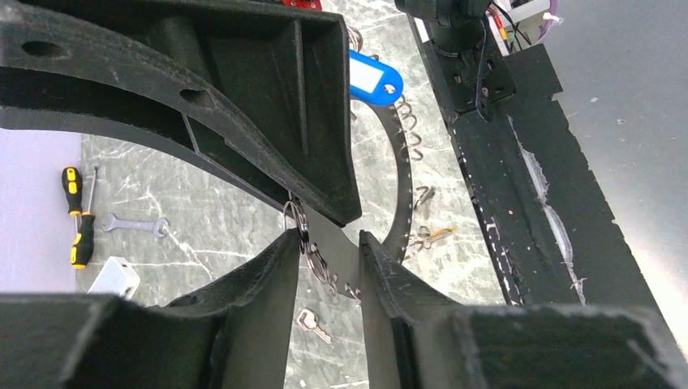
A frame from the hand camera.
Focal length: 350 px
Which is farther from the spot the photo was taken from, the spot at x=151, y=365 or the spot at x=270, y=44? Format: JSON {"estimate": "spot at x=270, y=44"}
Check which of the spot at x=174, y=215 and the spot at x=632, y=237 is farther from the camera. Format: JSON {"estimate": "spot at x=174, y=215"}
Which sits further from the lens, the spot at x=520, y=266 or the spot at x=305, y=67? Format: JSON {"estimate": "spot at x=520, y=266"}
What's the range from the camera to the spot at x=139, y=129 (centimetres)? Format: JSON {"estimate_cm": 11.8}
Next, the distance between the spot at x=270, y=44 and the spot at x=151, y=365. In centimetres, please. Format: JSON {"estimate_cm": 11.0}
So how far is the spot at x=139, y=129 from the spot at x=174, y=215 (centimetres)? Format: JSON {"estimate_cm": 50.9}
